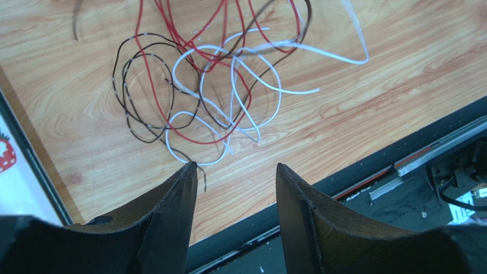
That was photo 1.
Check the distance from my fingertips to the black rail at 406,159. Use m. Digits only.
0.336
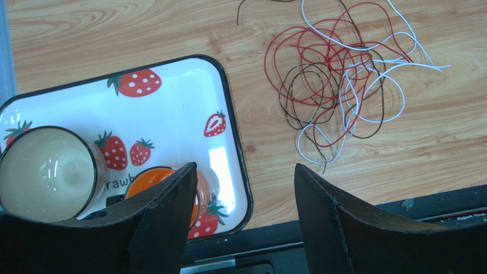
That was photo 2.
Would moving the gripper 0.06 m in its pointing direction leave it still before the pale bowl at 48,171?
yes
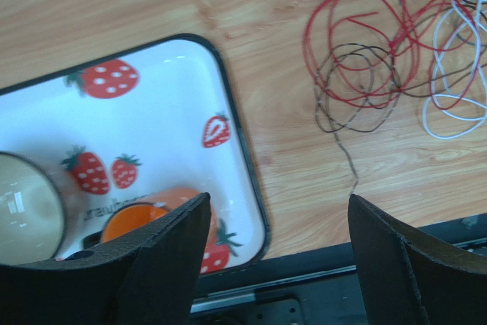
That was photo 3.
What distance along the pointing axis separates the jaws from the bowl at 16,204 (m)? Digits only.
0.093
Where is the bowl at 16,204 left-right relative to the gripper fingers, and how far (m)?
left 0.301
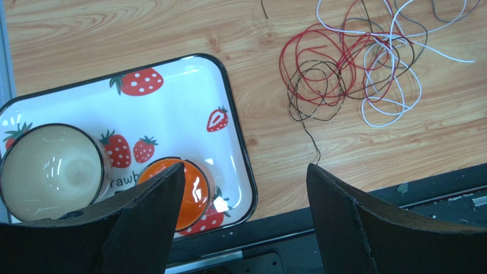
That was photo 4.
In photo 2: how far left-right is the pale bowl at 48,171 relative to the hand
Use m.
left 0.283
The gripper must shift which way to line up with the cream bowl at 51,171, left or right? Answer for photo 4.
left
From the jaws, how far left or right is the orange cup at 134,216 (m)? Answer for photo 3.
left 0.128
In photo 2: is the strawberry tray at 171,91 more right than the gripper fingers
no
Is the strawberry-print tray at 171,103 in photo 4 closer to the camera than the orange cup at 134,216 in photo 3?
no
